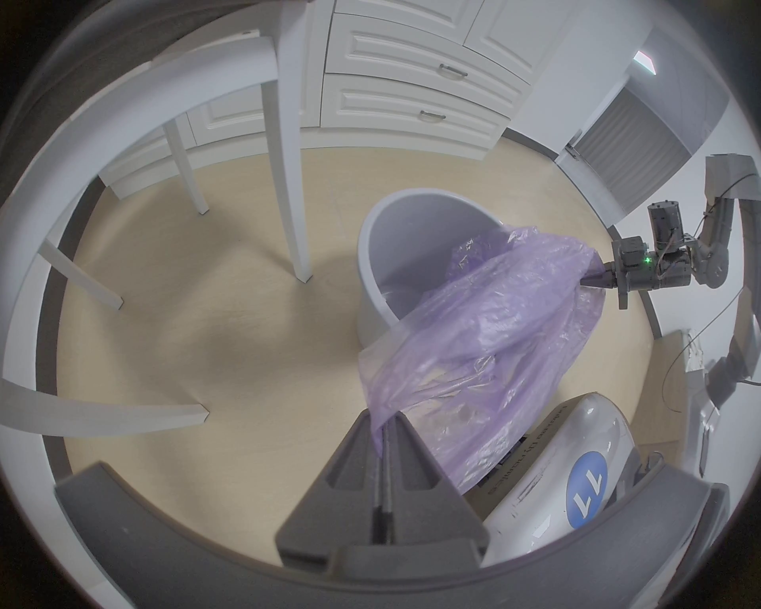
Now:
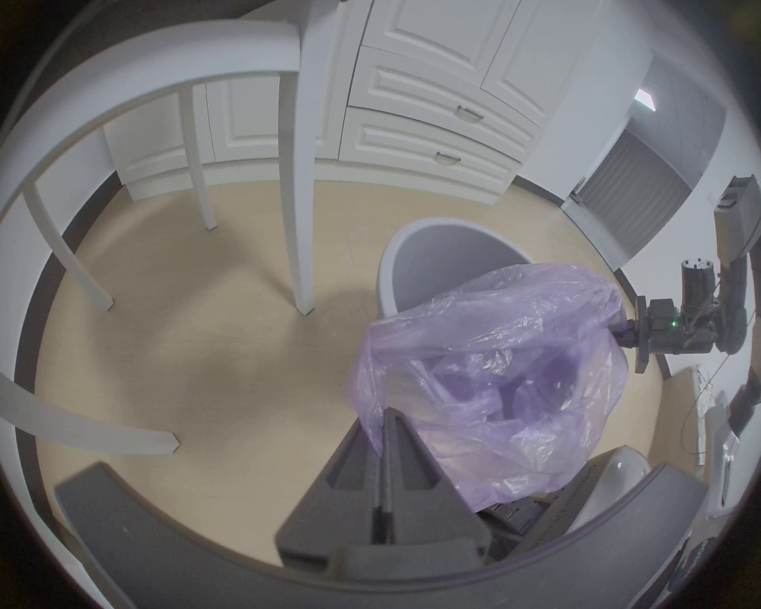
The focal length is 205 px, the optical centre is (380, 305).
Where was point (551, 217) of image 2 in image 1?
[544, 171]
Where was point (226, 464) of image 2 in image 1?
[252, 422]
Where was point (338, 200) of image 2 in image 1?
[324, 167]
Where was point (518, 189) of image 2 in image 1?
[508, 142]
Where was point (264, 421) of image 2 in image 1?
[281, 379]
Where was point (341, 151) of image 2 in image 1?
[322, 118]
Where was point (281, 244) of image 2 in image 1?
[273, 218]
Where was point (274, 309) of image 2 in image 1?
[277, 281]
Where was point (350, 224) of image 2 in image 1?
[338, 191]
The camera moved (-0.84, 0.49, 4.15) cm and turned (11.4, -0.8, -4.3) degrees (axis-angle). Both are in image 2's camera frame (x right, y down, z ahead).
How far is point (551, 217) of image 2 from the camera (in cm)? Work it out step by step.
In image 1: (544, 171)
Lens distortion: too large to triangulate
Depth by eye ≈ 125.9 cm
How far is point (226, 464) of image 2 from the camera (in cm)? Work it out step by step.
In image 1: (252, 422)
Lens distortion: too large to triangulate
Depth by eye ≈ 20.6 cm
